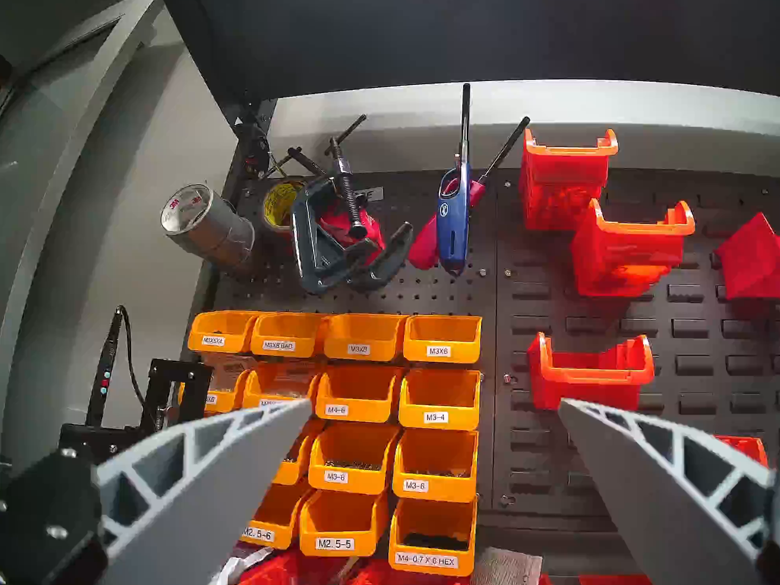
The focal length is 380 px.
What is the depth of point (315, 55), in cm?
60.9
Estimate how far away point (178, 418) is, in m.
0.420
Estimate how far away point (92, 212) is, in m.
0.880
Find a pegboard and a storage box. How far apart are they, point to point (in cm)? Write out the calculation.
Pegboard: at (741, 369), depth ~ 46.8 cm
Storage box: at (436, 396), depth ~ 46.7 cm
Offset in the image plane ~ 41.1 cm
Depth offset = 46.8 - 46.7 = 0.1 cm
Straight-line distance = sqrt(offset in the image plane**2 + depth offset**2) = sqrt(41.1**2 + 0.1**2) = 41.1 cm
